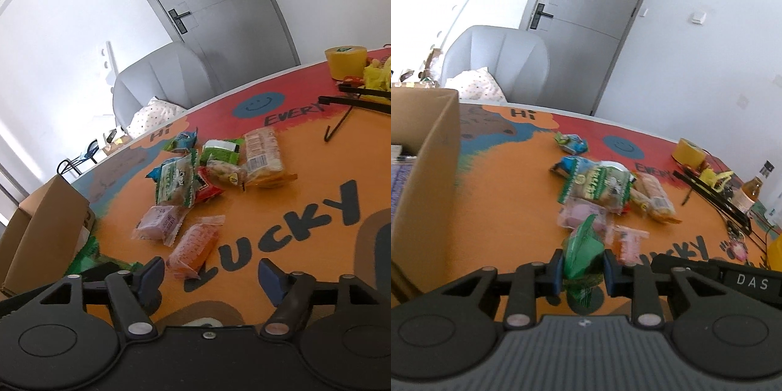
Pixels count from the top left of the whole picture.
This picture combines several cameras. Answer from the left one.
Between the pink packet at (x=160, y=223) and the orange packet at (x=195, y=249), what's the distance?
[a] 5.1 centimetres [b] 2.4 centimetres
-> [a] 5.1 centimetres
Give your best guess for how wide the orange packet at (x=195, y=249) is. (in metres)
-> 0.029 metres
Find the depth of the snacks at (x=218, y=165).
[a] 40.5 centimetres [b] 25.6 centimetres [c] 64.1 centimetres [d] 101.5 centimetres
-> [b] 25.6 centimetres
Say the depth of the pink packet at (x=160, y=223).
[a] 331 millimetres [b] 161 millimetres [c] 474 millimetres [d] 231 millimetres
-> [d] 231 millimetres
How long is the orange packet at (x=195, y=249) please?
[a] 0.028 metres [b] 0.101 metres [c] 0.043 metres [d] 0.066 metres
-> [d] 0.066 metres
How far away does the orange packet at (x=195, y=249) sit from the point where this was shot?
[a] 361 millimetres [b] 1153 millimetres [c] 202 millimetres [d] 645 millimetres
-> [c] 202 millimetres
